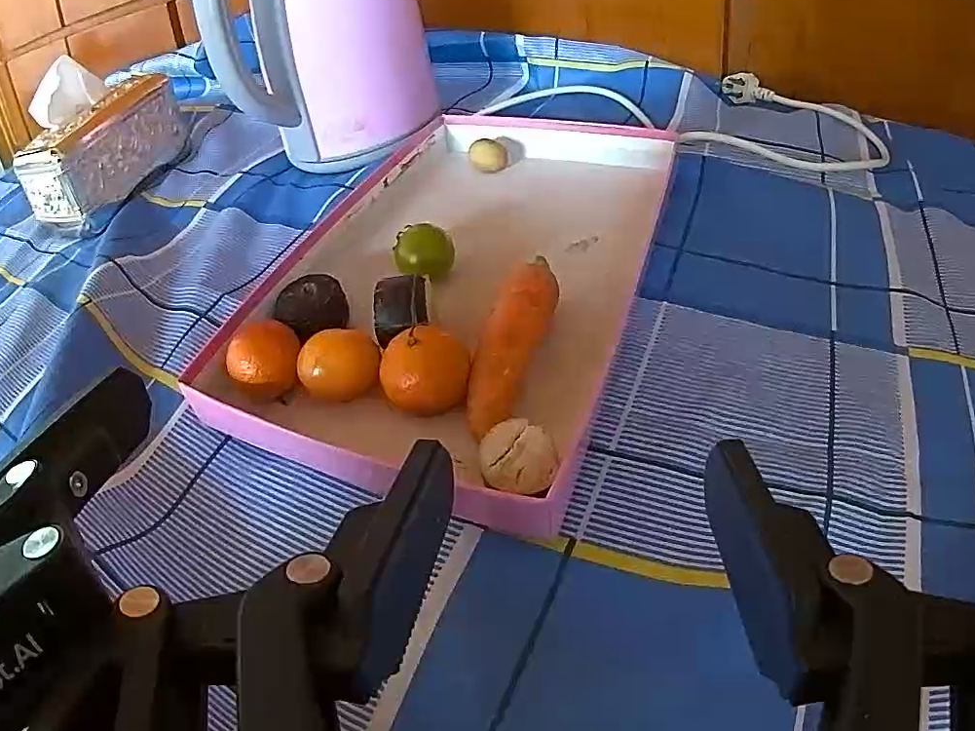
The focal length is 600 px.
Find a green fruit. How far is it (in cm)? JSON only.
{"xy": [424, 250], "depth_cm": 31.5}
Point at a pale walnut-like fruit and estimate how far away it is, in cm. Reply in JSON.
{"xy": [518, 457], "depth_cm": 21.0}
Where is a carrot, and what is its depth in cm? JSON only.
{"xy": [513, 338], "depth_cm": 25.9}
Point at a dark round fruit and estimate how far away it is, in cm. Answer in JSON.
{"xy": [311, 303], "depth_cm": 28.4}
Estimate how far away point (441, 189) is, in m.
0.41
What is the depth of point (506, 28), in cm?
57.5
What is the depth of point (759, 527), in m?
0.08
